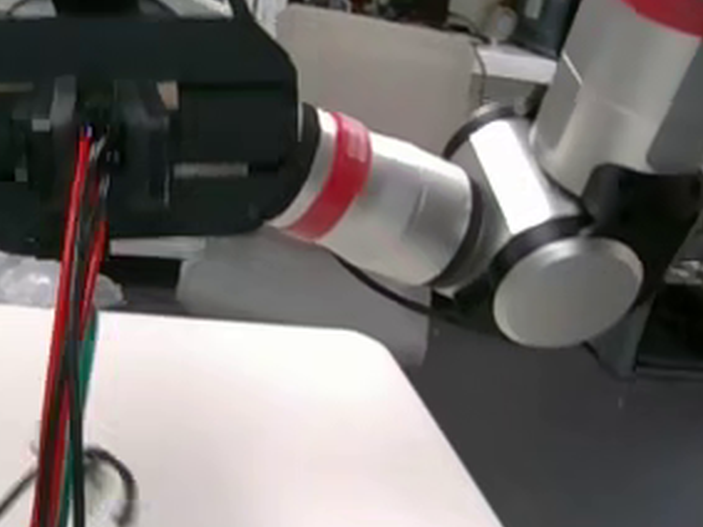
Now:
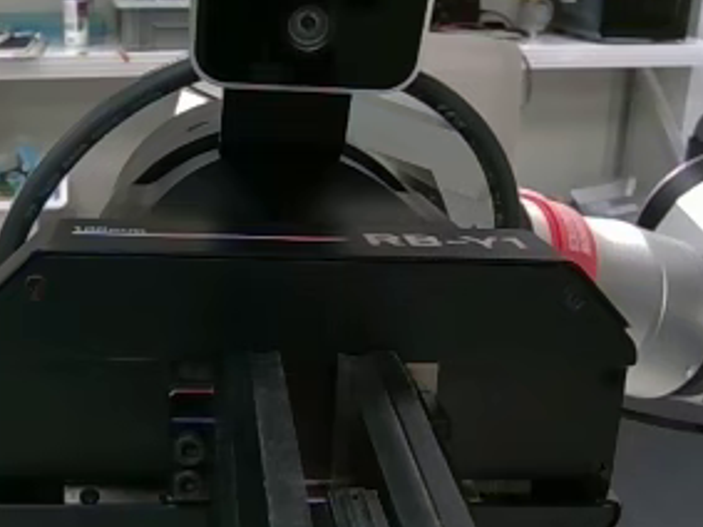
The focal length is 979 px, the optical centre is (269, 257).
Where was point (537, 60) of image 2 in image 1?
[493, 67]
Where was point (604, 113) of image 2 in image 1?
hidden
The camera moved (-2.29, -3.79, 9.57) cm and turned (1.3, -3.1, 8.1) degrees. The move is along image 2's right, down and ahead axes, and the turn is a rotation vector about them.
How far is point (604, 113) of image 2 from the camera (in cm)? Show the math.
Same point in image 1: hidden, so can't triangulate
Depth ≈ 324.7 cm
